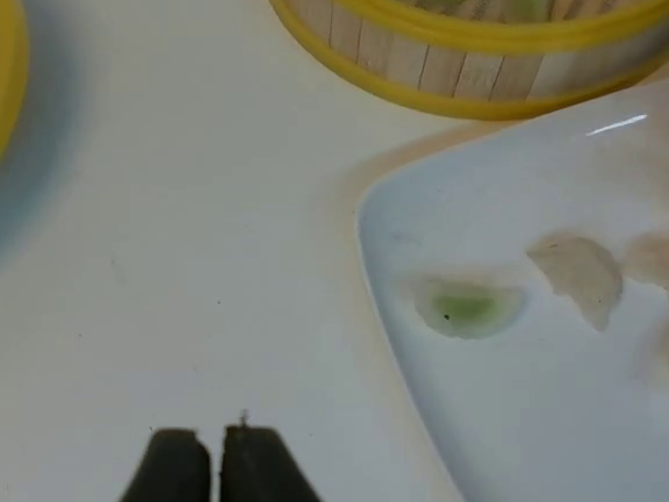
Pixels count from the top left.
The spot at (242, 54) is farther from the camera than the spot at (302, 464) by 0.10 m.
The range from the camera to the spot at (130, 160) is 0.54 m.
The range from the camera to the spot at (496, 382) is 0.50 m.
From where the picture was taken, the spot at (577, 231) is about 0.54 m away.
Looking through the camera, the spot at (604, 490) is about 0.48 m away.
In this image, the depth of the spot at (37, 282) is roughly 0.51 m.
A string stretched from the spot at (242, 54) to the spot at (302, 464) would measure 0.23 m.
